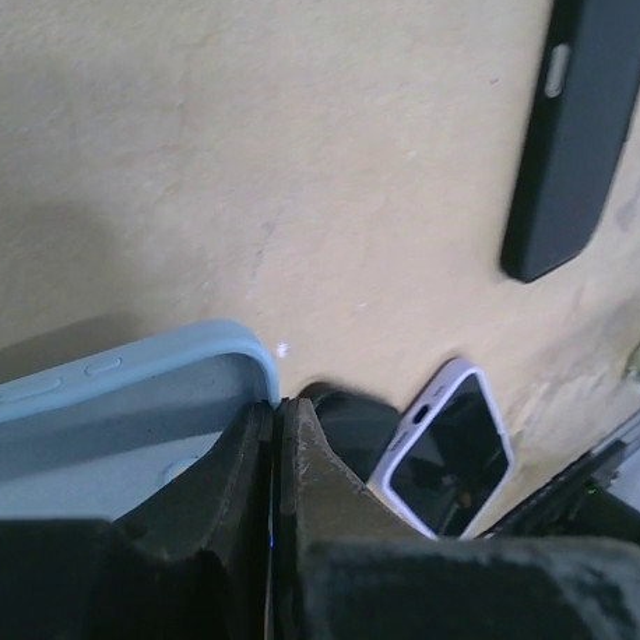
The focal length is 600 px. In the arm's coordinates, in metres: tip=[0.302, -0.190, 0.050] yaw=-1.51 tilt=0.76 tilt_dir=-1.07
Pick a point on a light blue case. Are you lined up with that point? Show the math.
Light blue case: at (60, 443)
Spot straight below the gripper: (188, 338)
Gap right in the picture: about -0.047 m
Gap up in the picture: about 0.006 m, ignoring height (the point only appears below the landing spot because of the viewpoint)
Picture right, in the arm's axes = (cos(yaw), sin(yaw)) = (cos(-1.51), sin(-1.51)) = (0.061, -0.998)
Picture up, in the arm's axes = (-sin(yaw), cos(yaw)) = (0.998, 0.061)
Move = gap right * picture right + gap up * picture up = -0.047 * (0.061, -0.998) + 0.006 * (0.998, 0.061) = (0.003, 0.047) m
Target = tip + move = (0.302, -0.190) + (0.003, 0.047) = (0.305, -0.143) m
Length of the move = sqrt(0.003^2 + 0.047^2) = 0.047 m
Lined up (within 0.02 m)? 0.047 >= 0.02, so no
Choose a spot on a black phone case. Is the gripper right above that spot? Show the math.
Black phone case: at (608, 3)
Spot straight below the gripper: (188, 338)
Gap right in the picture: about 0.183 m
Gap up in the picture: about 0.083 m
Picture right, in the arm's axes = (cos(yaw), sin(yaw)) = (cos(-1.51), sin(-1.51)) = (0.061, -0.998)
Picture up, in the arm's axes = (-sin(yaw), cos(yaw)) = (0.998, 0.061)
Move = gap right * picture right + gap up * picture up = 0.183 * (0.061, -0.998) + 0.083 * (0.998, 0.061) = (0.094, -0.178) m
Target = tip + move = (0.302, -0.190) + (0.094, -0.178) = (0.396, -0.368) m
Length of the move = sqrt(0.094^2 + (-0.178)^2) = 0.201 m
Lined up (within 0.02 m)? 0.201 >= 0.02, so no
